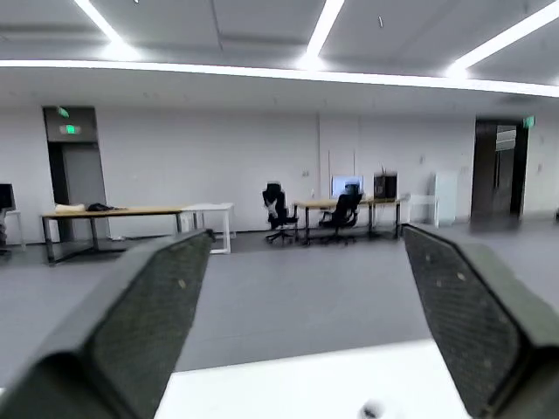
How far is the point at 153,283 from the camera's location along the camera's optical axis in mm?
63

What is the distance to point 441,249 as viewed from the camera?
2.78 inches

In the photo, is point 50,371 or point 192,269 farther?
point 192,269

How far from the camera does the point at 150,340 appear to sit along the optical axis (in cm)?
6.2

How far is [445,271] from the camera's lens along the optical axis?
69mm

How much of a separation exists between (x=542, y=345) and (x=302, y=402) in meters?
0.38

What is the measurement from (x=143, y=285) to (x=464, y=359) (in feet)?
0.25

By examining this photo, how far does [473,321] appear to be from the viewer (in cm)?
5.9

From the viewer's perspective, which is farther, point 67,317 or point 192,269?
point 192,269

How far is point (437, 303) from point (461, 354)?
1.4cm

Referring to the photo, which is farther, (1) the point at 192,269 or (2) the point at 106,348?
(1) the point at 192,269

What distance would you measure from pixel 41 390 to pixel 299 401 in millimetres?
382

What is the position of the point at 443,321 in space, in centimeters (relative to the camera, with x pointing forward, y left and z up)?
(7.1, -4.0, -2.6)

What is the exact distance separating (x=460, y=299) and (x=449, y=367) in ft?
0.07

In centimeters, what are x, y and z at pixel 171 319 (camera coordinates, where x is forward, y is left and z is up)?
(7.0, 3.2, -2.5)

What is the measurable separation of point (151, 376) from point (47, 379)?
0.02m

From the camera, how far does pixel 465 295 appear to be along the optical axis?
0.202ft

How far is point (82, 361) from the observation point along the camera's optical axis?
47mm

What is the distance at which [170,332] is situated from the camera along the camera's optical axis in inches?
2.72

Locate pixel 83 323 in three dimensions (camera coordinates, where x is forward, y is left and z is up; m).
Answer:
(0.050, 0.039, -0.019)

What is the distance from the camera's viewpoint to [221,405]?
34.7 centimetres
